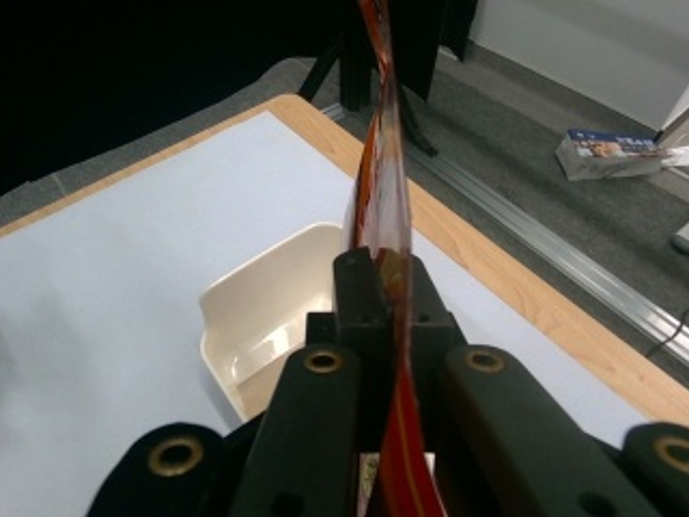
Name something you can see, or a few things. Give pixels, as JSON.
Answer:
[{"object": "bag", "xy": [384, 182]}]

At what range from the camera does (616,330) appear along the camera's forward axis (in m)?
1.144

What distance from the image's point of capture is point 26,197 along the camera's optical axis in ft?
4.048

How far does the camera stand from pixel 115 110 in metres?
1.149

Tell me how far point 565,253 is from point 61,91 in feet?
4.278

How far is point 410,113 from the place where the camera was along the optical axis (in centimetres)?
152.1

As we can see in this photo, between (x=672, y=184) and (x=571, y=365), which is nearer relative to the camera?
(x=571, y=365)

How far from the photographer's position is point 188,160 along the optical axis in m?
0.553

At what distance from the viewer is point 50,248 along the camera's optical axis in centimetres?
47.4

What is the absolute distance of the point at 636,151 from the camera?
1375 millimetres

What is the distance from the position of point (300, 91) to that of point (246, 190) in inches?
43.35

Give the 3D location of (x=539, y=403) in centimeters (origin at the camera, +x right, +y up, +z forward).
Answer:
(2.5, -1.9, 6.1)

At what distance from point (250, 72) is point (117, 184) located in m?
0.999

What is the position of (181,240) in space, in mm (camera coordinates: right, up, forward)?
(-168, 19, 479)

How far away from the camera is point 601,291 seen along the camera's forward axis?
120.8 centimetres

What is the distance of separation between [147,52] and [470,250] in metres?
0.986

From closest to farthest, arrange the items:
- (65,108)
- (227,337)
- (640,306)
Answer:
(227,337), (65,108), (640,306)

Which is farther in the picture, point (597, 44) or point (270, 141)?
point (597, 44)
